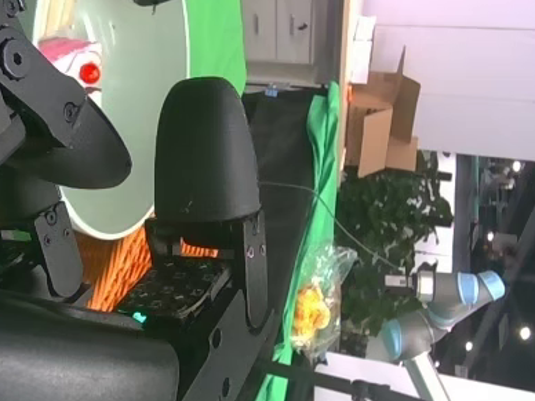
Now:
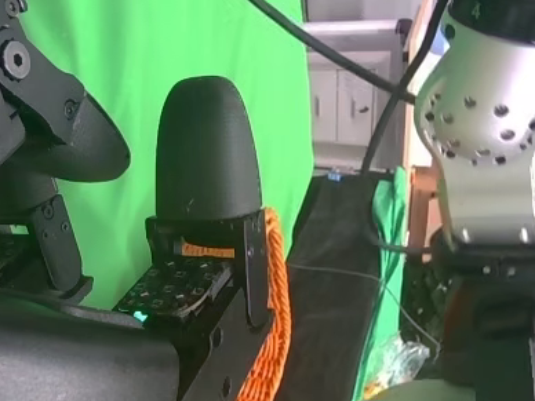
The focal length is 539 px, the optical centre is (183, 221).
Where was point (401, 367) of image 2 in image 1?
[332, 271]
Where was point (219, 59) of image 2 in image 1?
out of view
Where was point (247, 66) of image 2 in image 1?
out of view
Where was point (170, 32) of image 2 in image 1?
out of view
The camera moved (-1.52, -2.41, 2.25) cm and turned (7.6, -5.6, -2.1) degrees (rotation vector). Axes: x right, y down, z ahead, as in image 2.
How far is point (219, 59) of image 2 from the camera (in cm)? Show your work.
In image 1: out of view, so can't triangulate
Depth by eye ≈ 50.7 cm
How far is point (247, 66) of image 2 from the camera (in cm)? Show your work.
In image 1: out of view, so can't triangulate
Depth by eye ≈ 57.2 cm
